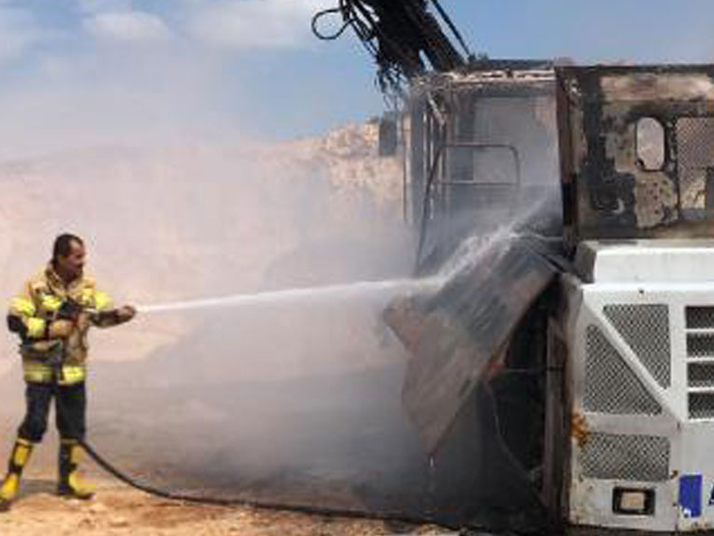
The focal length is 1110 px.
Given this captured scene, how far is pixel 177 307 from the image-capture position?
323 inches

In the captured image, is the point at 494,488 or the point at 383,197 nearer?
the point at 494,488

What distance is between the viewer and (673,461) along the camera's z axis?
5.04m

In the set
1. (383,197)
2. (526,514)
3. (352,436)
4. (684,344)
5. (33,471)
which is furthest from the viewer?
(383,197)

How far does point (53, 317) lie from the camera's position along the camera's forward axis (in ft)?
20.9

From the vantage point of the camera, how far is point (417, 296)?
7.58 m

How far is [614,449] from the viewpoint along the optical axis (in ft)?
16.7

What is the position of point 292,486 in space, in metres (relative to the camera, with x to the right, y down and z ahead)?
(-0.42, 1.42, 7.21)

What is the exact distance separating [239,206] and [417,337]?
24.5m

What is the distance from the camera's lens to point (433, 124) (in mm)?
9038

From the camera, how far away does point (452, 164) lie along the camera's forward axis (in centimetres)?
894

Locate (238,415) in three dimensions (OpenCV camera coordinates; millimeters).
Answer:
(-1106, 1378, 10411)

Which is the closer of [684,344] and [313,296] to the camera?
[684,344]

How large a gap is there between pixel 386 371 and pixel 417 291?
9.29 ft

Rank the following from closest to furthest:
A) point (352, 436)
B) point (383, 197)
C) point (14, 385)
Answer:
point (352, 436)
point (14, 385)
point (383, 197)

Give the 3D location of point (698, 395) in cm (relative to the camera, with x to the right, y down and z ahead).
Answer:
(157, 59, 507)

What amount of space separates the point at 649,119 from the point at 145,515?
3.48 meters

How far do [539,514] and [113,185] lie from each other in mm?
26025

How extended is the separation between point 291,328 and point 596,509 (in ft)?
31.1

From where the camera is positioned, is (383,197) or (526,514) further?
(383,197)

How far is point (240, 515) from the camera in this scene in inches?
246

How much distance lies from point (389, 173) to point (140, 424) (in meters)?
19.9

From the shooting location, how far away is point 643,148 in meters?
5.53
